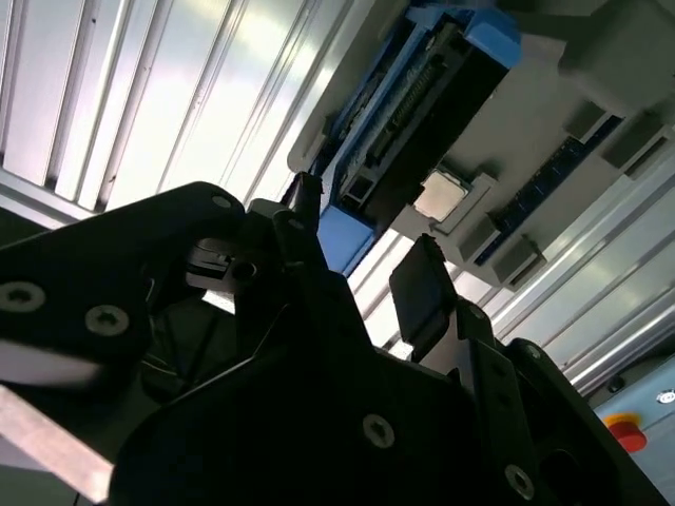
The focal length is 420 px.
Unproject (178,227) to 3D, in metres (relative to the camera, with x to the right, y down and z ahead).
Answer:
(-0.033, -0.005, 0.089)

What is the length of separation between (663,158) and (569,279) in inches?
4.46

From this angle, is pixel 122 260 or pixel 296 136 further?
pixel 296 136

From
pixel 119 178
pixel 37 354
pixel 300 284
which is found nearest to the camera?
pixel 37 354

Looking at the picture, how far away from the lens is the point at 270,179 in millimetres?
318

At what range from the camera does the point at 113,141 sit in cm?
30.8

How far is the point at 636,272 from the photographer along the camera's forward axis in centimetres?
34.4

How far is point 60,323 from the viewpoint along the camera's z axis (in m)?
0.061

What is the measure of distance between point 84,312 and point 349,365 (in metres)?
0.043

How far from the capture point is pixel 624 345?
1.267 feet

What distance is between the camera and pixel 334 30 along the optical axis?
26.2 centimetres

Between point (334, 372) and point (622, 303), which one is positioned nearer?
point (334, 372)

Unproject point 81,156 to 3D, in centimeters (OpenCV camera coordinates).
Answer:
(-19.4, -7.2, 31.7)

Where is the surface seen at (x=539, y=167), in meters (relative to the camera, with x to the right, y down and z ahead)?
(0.143, -0.059, 0.292)

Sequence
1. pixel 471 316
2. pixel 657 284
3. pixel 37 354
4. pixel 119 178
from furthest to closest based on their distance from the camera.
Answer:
pixel 657 284 > pixel 119 178 > pixel 471 316 > pixel 37 354

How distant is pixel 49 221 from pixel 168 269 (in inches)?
12.89

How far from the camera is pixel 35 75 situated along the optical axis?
0.286 meters

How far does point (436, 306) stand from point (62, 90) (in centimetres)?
30.6

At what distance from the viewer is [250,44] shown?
0.883ft

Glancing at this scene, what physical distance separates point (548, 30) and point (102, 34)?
26.5 cm

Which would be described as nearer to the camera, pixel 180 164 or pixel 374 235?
pixel 374 235

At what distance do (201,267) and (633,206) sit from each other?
13.28 inches

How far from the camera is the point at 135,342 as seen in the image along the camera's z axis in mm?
63
